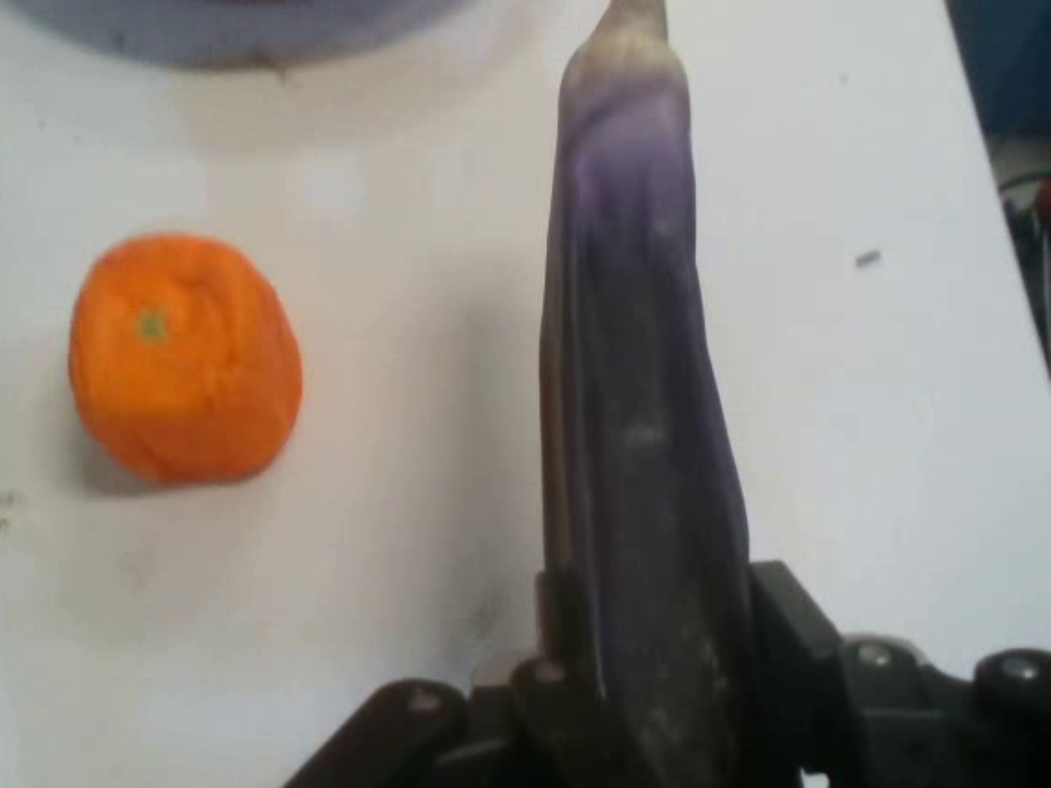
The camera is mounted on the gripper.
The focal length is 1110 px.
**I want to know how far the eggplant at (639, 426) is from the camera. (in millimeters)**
Around 175 millimeters.

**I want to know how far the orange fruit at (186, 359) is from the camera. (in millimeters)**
Around 279 millimeters.

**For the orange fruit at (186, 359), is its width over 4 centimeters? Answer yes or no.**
Yes.

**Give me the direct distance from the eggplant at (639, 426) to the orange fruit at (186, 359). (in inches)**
They're about 5.6 inches apart.

